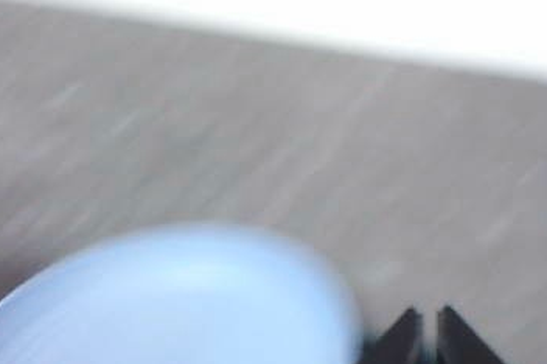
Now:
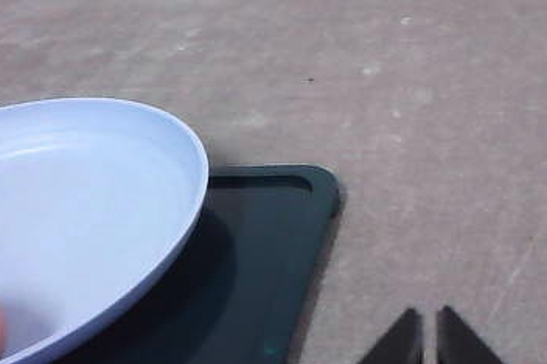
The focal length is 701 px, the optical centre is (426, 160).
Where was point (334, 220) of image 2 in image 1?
out of view
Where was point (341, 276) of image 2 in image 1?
out of view
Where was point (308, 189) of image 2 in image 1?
out of view
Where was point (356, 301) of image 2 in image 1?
out of view
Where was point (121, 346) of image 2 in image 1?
out of view
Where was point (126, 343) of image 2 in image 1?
out of view
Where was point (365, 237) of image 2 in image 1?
out of view
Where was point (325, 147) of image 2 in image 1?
hidden
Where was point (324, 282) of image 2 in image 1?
out of view
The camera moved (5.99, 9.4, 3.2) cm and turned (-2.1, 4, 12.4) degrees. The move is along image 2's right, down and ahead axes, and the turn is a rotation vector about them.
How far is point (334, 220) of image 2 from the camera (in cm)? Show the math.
Same point in image 1: out of view, so can't triangulate
Depth by eye ~ 34.0 cm
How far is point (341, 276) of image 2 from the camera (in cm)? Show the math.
Same point in image 1: out of view, so can't triangulate
Depth by eye ~ 30.8 cm
